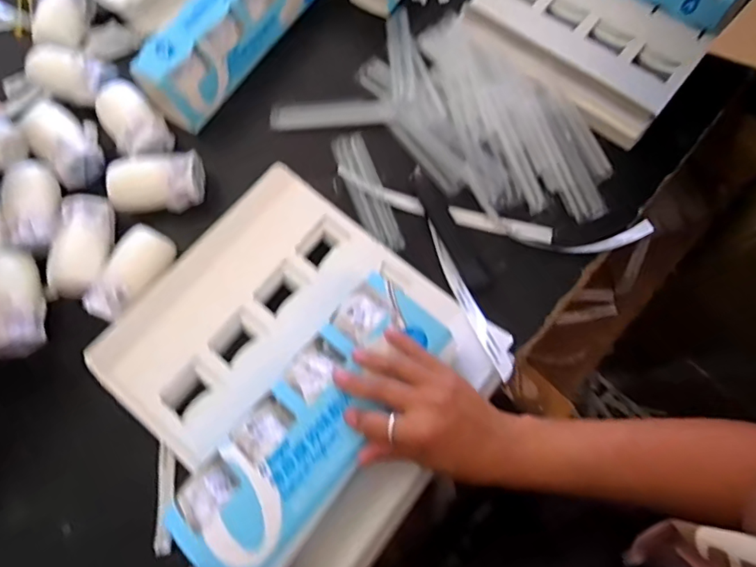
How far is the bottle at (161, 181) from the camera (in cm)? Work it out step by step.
Endpoints: (105, 188), (205, 179)
Actual span: about 11.4 cm
Apparent span = sqrt((205 - 105)^2 + (188 - 179)^2) = 100 px
Focal length: about 530 px
Distance from the camera = focal length * actual span / apparent span = 530 * 11.4 / 100 = 60.4 cm
